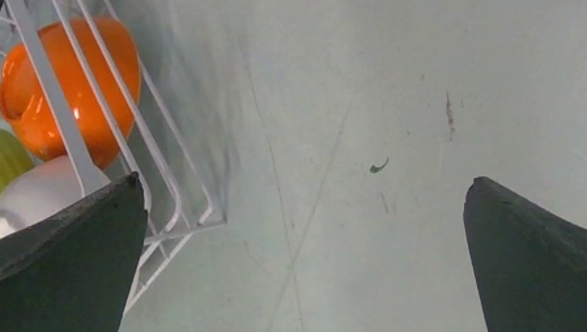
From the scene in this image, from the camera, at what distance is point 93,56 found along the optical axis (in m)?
0.38

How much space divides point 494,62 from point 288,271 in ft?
0.53

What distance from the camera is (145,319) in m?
0.41

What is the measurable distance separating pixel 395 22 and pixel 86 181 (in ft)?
0.63

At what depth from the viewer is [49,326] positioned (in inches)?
3.79

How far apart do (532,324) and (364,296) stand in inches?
7.59

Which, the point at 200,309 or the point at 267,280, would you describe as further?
the point at 200,309

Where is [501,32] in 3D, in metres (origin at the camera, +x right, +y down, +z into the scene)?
(0.097, -0.063, 0.257)

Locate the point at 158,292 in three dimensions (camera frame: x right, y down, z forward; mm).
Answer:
(-93, 87, 399)

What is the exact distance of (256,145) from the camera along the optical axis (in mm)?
349

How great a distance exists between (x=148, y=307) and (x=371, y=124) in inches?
8.51

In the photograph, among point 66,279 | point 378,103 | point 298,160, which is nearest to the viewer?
point 66,279

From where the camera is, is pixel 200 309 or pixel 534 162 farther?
pixel 200 309

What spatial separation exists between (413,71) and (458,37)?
0.03 metres

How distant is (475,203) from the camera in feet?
0.46

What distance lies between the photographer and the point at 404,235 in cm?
28.3

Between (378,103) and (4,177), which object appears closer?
(378,103)

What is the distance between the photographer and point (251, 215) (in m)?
0.35

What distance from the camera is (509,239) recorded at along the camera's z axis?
0.12 metres

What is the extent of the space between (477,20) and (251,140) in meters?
0.15

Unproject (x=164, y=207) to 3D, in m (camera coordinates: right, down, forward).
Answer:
(-0.091, 0.028, 0.403)

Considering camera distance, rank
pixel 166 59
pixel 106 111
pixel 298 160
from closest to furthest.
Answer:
pixel 298 160 < pixel 106 111 < pixel 166 59

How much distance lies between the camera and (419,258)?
0.910 feet
